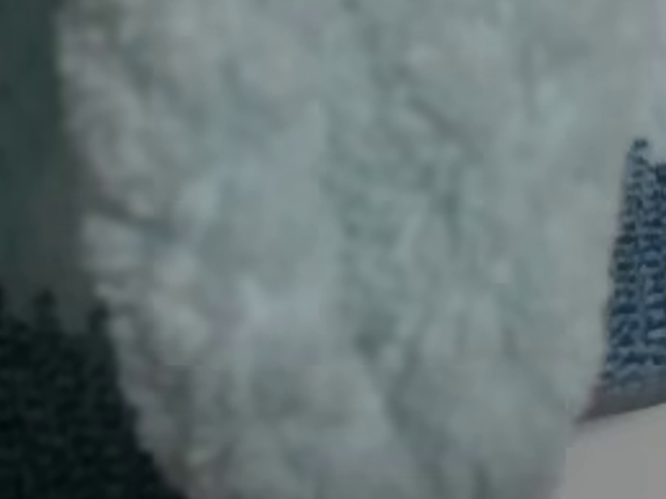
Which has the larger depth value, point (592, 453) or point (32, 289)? point (592, 453)
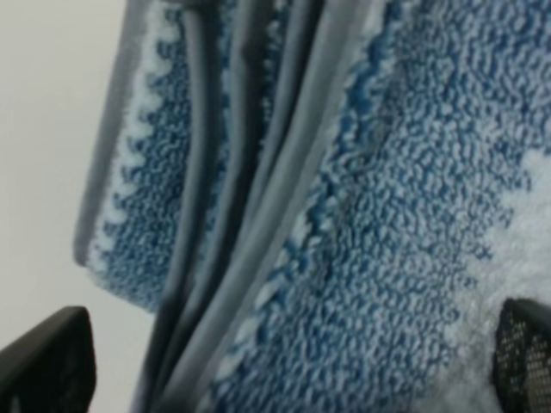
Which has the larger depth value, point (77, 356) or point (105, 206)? point (105, 206)
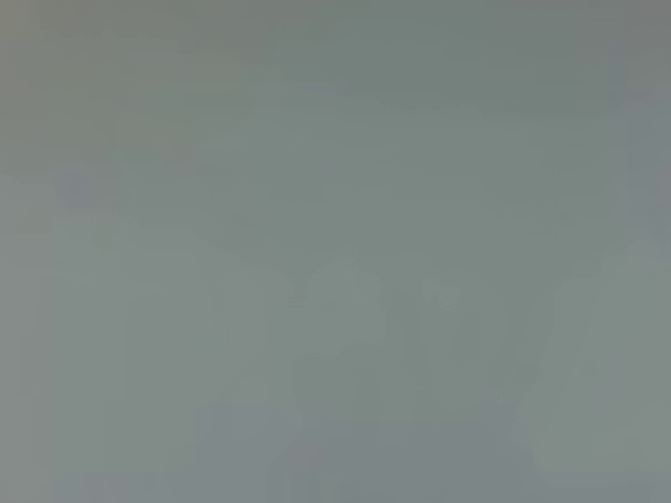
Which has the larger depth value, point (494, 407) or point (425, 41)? point (425, 41)
